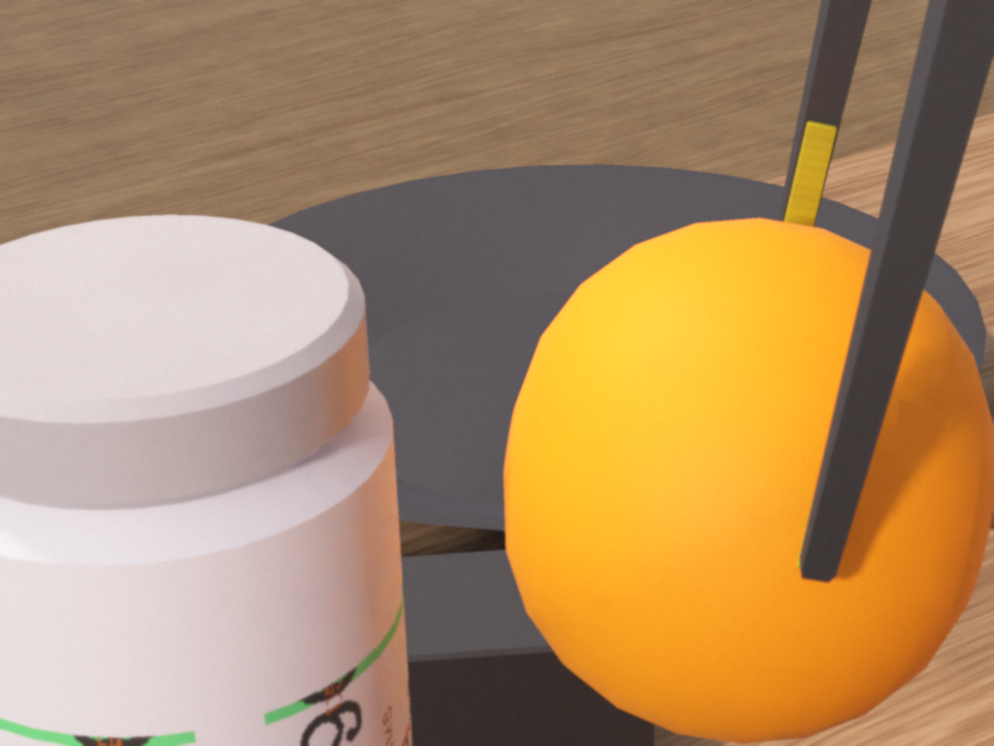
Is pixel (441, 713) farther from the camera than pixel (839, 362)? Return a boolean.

True

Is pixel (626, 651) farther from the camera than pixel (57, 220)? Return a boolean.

False

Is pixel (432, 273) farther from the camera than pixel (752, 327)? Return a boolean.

True

